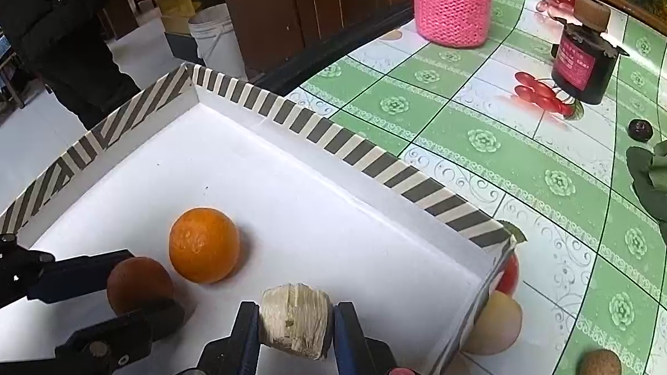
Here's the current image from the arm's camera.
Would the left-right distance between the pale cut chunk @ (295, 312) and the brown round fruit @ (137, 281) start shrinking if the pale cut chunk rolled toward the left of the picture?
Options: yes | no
yes
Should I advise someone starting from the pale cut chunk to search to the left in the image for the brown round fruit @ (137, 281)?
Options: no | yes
yes
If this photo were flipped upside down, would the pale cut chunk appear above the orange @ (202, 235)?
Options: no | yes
yes
